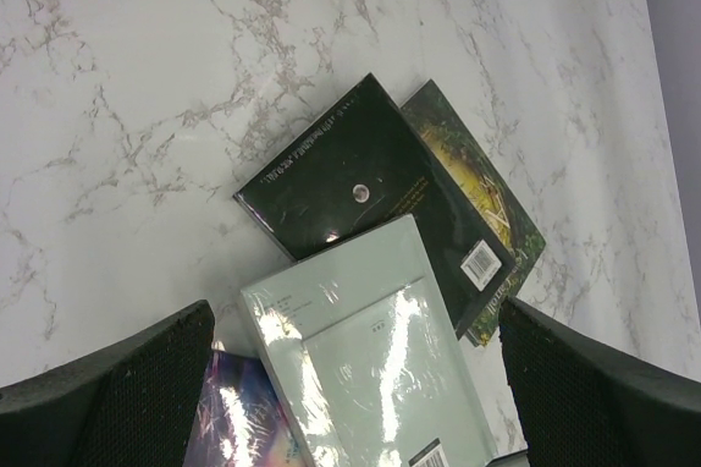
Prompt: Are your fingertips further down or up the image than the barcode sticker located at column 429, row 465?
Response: up

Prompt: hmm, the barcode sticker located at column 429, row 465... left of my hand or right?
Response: right

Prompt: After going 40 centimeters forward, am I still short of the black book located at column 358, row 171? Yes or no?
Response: no

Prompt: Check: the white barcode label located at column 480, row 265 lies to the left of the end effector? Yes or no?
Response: no

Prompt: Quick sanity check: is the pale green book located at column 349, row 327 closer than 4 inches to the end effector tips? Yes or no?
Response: no

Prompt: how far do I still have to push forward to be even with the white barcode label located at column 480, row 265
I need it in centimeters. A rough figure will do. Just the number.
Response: 18

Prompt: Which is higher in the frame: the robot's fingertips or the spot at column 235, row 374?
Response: the robot's fingertips

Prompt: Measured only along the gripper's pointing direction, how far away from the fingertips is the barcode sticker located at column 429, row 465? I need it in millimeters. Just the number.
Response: 22

